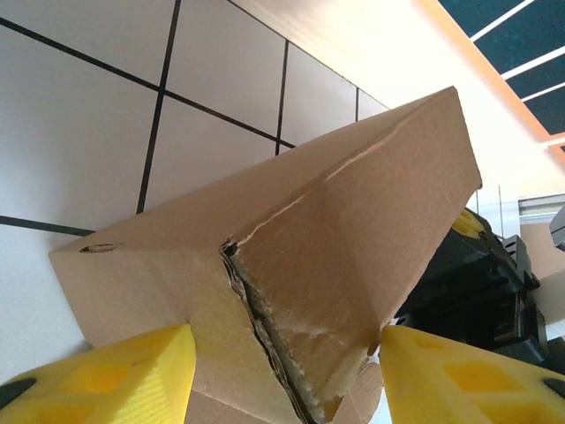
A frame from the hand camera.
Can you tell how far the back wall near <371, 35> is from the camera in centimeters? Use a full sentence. The back wall near <371, 35> lies at roughly 30.0 cm from the camera.
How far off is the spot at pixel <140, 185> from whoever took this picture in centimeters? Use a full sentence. Seen from the camera, the spot at pixel <140, 185> lies at a depth of 21.3 cm.
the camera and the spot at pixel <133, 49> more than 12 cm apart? yes
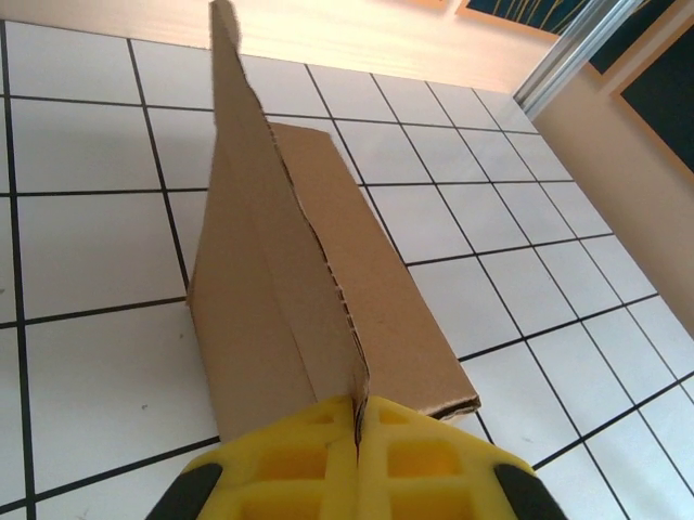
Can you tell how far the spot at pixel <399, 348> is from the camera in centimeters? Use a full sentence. The spot at pixel <399, 348> lies at roughly 14.8 cm from the camera.
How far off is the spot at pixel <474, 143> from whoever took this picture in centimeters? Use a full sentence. Seen from the camera, the spot at pixel <474, 143> lies at a depth of 59.5 cm.
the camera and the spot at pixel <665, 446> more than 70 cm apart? no
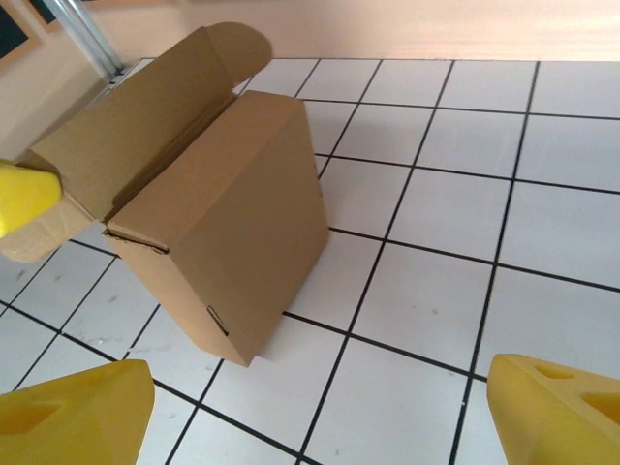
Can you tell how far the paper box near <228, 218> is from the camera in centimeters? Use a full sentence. The paper box near <228, 218> lies at roughly 23.2 cm from the camera.
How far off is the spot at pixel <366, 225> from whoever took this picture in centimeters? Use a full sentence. Seen from the camera, the spot at pixel <366, 225> lies at a depth of 38.9 cm.
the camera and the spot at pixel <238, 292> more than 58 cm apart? no
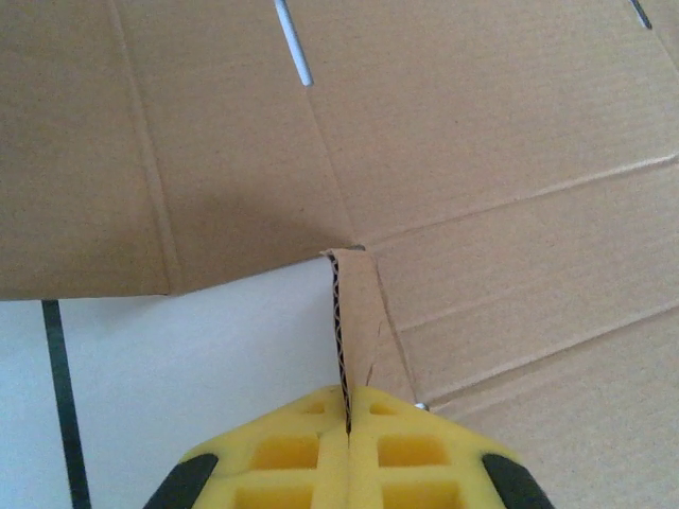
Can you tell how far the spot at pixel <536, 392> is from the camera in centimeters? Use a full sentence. The spot at pixel <536, 392> lies at roughly 12.3 cm from the camera.
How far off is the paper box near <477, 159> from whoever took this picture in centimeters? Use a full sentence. Seen from the camera, the paper box near <477, 159> lies at a depth of 14.2 cm.
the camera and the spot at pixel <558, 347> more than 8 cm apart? yes
